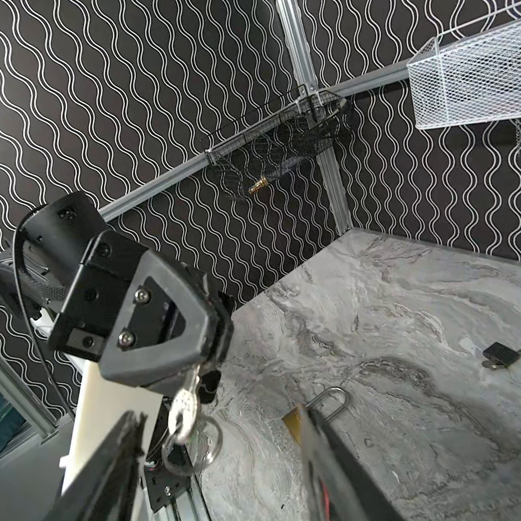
Right now, the silver key is 20 mm from the gripper tips.
